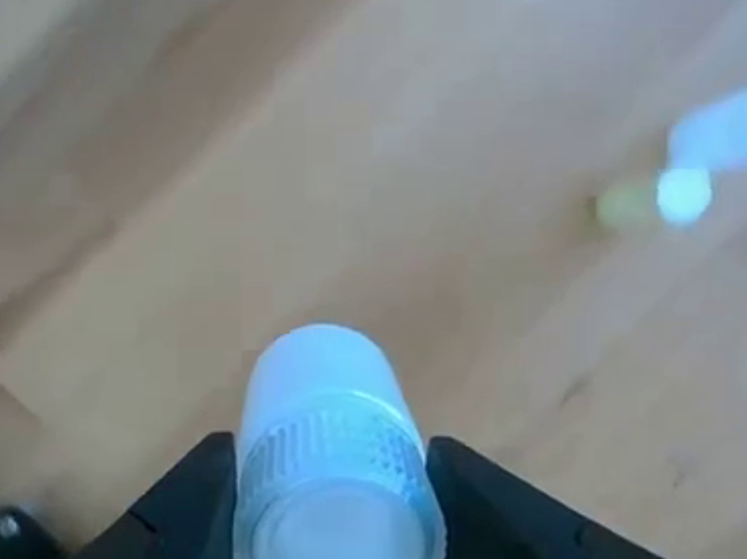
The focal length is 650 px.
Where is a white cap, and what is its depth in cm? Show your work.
Location: (683, 190)
Edge pixels: (683, 167), (683, 226)
Apparent span = 226 - 167 = 59 px
Actual span ≈ 2.7 cm
Distance = focal length · actual span / apparent span = 650 · 2.7 / 59 = 29.7 cm
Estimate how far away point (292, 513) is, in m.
0.087
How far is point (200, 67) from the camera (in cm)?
33.9
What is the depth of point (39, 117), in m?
0.335
